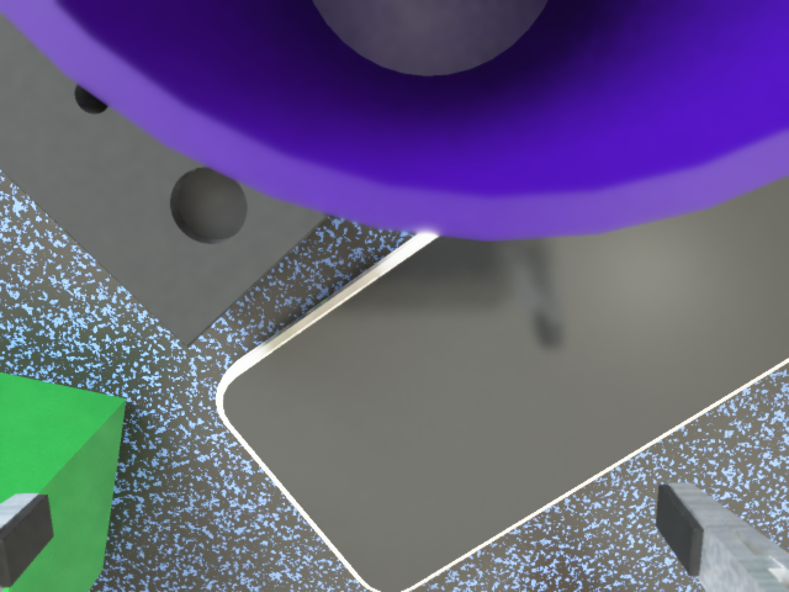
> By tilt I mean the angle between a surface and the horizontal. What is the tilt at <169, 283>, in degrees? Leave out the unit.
0
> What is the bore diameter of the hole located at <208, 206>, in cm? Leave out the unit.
1.5
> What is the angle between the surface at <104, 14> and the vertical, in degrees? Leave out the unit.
7
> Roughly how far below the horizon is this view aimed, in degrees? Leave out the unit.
75
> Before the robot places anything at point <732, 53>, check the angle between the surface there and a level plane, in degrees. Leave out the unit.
83
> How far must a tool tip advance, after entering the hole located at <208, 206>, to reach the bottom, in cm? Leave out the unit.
0.5
